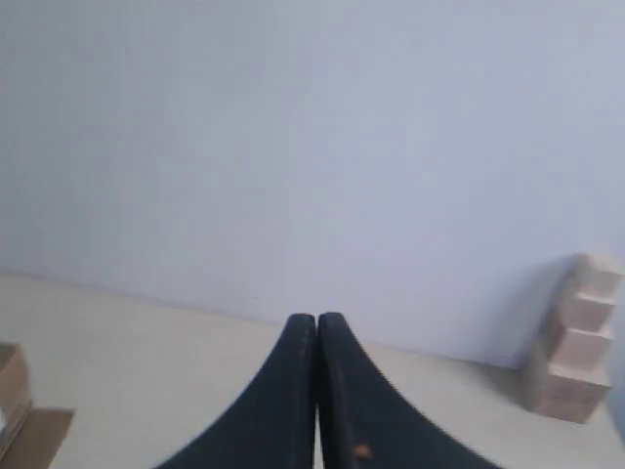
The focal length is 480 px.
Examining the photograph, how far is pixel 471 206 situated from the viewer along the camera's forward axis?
2.056 feet

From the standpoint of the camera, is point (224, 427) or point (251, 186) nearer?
point (224, 427)

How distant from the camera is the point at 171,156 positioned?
2.076 feet

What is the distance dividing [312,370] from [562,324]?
0.666 meters

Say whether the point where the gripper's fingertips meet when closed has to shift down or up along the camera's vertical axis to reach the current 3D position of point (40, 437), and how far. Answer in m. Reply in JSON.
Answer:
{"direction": "down", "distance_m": 0.225}

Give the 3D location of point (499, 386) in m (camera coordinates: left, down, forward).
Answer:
(-0.288, 0.261, 0.741)

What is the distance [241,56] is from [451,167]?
287 millimetres

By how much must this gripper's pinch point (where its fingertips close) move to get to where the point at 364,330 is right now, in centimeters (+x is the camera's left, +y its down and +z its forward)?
(-8.3, 14.8, 63.9)

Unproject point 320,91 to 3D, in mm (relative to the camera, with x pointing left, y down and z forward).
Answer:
(-12, -146, 568)

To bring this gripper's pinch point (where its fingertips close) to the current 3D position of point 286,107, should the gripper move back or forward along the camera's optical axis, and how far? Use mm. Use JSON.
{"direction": "forward", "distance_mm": 462}

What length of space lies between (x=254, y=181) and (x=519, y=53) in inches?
13.63

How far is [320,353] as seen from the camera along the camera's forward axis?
0.098 meters

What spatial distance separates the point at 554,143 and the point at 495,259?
0.176 metres

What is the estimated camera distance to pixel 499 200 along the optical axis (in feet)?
2.030

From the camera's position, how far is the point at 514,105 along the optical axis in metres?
0.554

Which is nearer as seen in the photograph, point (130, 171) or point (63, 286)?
point (130, 171)

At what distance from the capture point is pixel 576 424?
2.287ft

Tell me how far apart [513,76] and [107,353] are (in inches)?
25.20

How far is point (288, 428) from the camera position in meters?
0.070

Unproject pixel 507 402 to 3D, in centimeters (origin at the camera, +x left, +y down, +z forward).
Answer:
(-28.9, 27.5, 71.6)

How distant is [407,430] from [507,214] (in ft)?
1.996

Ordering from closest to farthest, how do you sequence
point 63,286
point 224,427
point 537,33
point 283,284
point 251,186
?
point 224,427 → point 537,33 → point 251,186 → point 283,284 → point 63,286

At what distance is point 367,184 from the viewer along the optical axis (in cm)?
62.4

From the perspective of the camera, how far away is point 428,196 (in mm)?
625

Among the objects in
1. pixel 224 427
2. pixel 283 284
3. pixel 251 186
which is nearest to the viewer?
pixel 224 427

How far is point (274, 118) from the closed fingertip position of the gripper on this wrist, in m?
0.496
